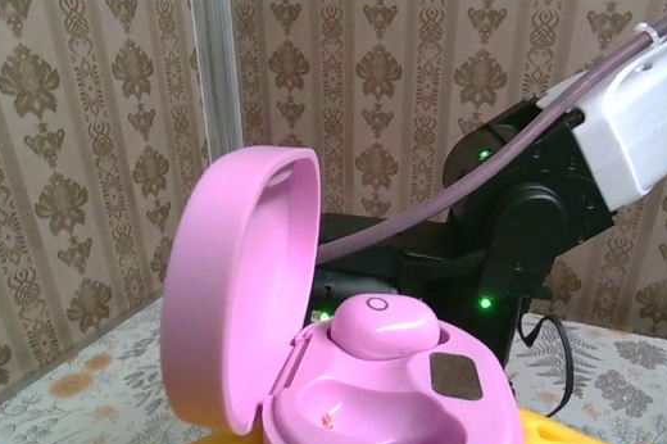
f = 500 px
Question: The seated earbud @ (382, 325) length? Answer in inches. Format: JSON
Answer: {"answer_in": 0.8}

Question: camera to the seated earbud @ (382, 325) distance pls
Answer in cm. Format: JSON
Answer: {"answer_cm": 9.0}

